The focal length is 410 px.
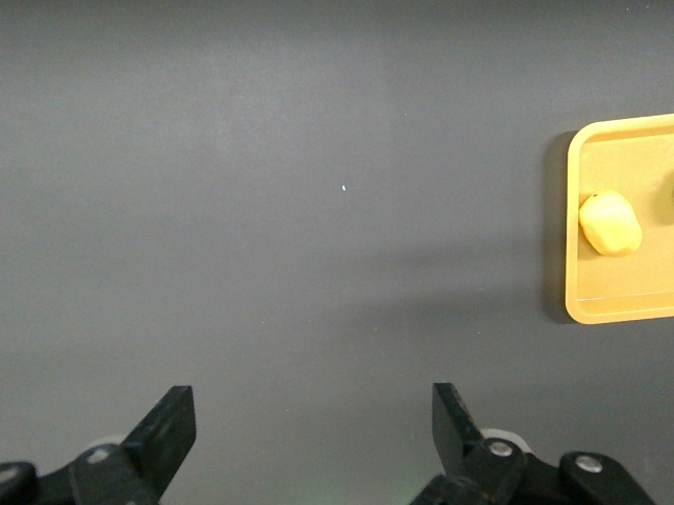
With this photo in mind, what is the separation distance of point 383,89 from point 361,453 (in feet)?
1.74

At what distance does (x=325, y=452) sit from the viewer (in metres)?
0.63

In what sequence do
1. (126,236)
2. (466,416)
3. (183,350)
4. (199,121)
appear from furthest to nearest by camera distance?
(183,350) > (126,236) > (199,121) > (466,416)

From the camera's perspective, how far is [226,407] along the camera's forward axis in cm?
61.4

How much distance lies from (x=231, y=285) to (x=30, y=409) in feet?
1.24

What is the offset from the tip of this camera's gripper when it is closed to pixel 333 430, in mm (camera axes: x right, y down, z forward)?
(0, 203, 457)

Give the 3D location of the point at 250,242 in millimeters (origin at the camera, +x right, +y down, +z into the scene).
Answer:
(-123, -20, 557)

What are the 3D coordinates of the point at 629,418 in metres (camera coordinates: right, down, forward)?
(0.437, 0.244, 0.612)

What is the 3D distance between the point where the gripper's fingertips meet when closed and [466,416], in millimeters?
64

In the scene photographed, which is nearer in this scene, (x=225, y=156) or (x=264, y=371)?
(x=225, y=156)

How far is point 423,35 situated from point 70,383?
0.70 meters

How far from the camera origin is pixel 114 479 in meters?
0.09

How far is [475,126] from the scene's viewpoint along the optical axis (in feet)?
1.71

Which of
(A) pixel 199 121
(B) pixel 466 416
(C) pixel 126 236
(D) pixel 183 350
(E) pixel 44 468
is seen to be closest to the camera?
(B) pixel 466 416

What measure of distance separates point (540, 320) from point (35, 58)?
751mm

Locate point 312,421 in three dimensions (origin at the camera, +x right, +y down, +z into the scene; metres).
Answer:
(-0.043, 0.250, 0.617)

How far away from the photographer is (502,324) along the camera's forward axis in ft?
1.90

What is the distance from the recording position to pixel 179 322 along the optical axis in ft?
1.91

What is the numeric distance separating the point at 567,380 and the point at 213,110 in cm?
62.5

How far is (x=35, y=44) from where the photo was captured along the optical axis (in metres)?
0.50

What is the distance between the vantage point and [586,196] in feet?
1.76

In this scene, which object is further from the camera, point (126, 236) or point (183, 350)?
point (183, 350)

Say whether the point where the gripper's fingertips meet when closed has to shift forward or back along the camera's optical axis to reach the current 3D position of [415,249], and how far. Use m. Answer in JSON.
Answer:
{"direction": "forward", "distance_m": 0.393}

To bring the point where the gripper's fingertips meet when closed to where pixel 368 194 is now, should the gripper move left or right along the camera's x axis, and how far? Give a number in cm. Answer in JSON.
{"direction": "right", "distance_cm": 4.7}

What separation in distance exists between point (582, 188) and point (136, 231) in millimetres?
601

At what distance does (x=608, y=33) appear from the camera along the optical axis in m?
0.50

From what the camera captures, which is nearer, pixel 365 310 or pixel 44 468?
pixel 365 310
